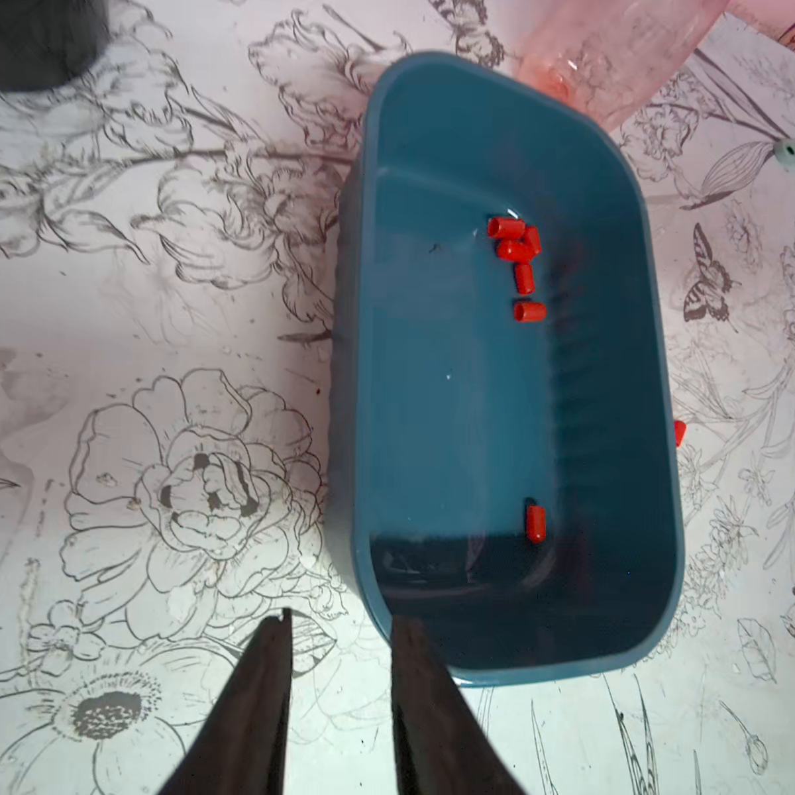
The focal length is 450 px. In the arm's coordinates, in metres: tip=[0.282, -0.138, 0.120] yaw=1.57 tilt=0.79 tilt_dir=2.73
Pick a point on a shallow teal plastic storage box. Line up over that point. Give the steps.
Shallow teal plastic storage box: pixel (487, 412)
Spot straight below the gripper: (247, 576)
Error right in the picture: about 0.129 m
Error up in the picture: about 0.075 m
Picture right, in the arm's axes = (cos(yaw), sin(yaw)) = (cos(1.57), sin(1.57)) = (0.001, 1.000)
Picture up, in the arm's axes = (-sin(yaw), cos(yaw)) = (-1.000, 0.001)
Move = error right * picture right + error up * picture up = 0.129 * (0.001, 1.000) + 0.075 * (-1.000, 0.001) = (-0.075, 0.129) m
Target = tip + move = (0.282, -0.138) + (-0.075, 0.129) = (0.207, -0.009) m
Distance to move = sqrt((-0.075)^2 + 0.129^2) = 0.149 m
Lined up already (within 0.02 m)? 0.149 >= 0.02, so no
